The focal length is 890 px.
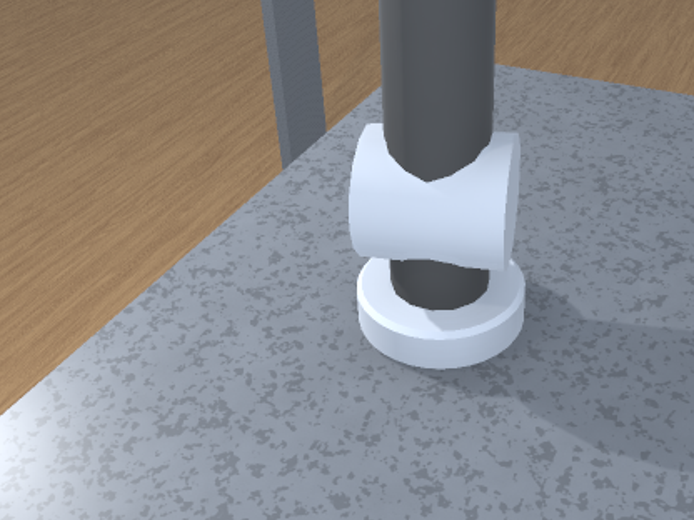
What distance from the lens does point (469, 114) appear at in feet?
1.814

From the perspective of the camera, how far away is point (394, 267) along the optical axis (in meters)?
0.639

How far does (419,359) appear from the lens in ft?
2.071

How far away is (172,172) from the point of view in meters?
2.547

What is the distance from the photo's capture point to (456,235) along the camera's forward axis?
1.896ft

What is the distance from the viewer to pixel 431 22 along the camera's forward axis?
0.517 metres
